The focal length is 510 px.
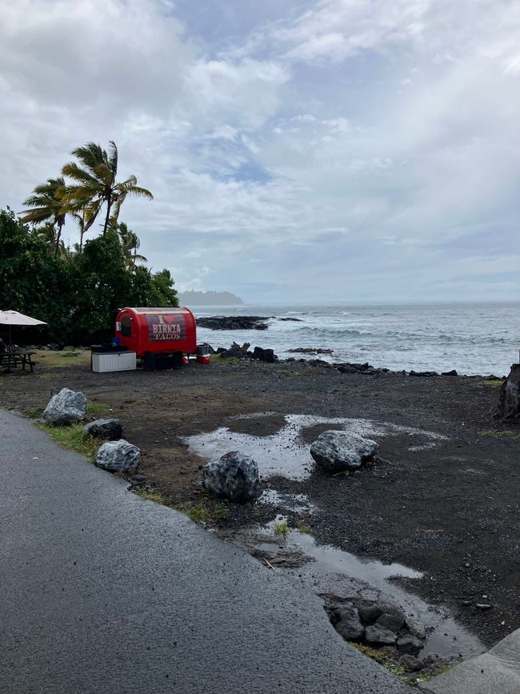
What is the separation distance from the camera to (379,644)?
3551 mm

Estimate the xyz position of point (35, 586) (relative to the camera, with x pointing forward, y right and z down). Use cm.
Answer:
(409, -180, 192)

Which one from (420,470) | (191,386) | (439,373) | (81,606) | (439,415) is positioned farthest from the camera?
(439,373)

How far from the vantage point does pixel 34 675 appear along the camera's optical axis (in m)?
3.11

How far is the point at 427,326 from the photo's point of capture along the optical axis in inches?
2601

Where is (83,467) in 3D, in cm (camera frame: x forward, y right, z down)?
(707, -245, 168)

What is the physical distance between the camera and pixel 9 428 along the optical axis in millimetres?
9398

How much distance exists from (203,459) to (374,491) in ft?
8.77

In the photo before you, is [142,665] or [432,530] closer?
[142,665]

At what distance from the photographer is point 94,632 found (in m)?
3.52

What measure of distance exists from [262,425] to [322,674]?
23.6 ft

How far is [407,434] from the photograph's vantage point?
9609 millimetres

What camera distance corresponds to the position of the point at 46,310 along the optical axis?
26.6m

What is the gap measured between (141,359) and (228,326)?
147ft

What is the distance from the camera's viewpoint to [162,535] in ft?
16.5

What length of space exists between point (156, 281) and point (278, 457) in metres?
23.9

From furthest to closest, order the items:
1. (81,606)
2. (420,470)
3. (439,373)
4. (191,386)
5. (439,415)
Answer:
(439,373) → (191,386) → (439,415) → (420,470) → (81,606)

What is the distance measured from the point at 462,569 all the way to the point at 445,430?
19.3 ft

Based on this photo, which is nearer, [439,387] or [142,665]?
[142,665]

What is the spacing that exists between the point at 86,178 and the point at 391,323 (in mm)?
52648

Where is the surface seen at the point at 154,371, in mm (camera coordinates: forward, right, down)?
(19484, -4049, 917)

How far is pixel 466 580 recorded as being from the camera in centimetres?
436

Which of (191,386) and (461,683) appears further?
(191,386)
